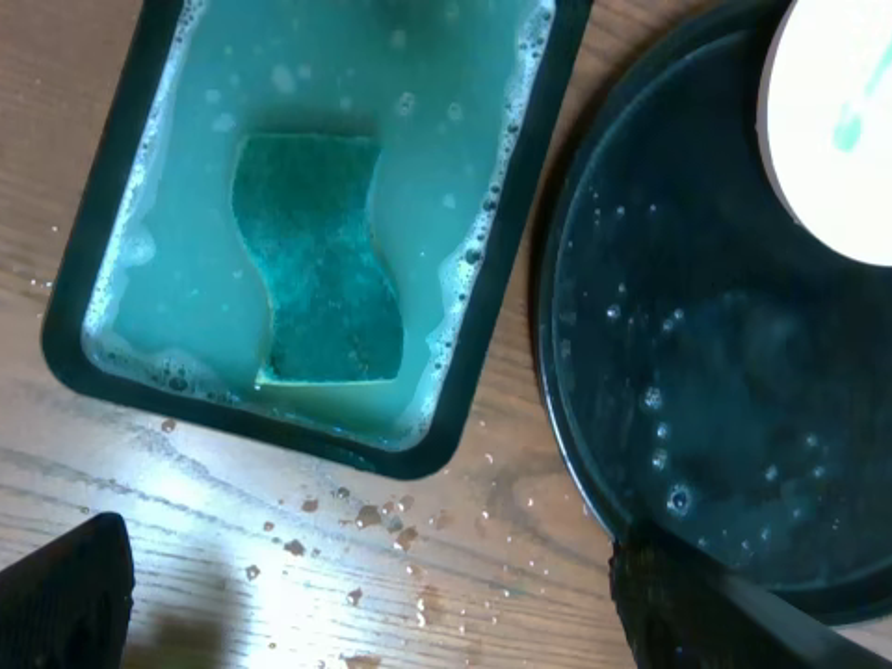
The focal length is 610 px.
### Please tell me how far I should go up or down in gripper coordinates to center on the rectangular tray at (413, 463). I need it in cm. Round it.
13 down

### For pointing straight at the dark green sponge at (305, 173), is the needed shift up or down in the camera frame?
up

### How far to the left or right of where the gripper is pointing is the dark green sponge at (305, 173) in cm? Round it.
3 to the left

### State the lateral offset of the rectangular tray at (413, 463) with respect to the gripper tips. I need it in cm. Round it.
2 to the right

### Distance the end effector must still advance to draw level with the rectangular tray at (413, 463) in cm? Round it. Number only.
18

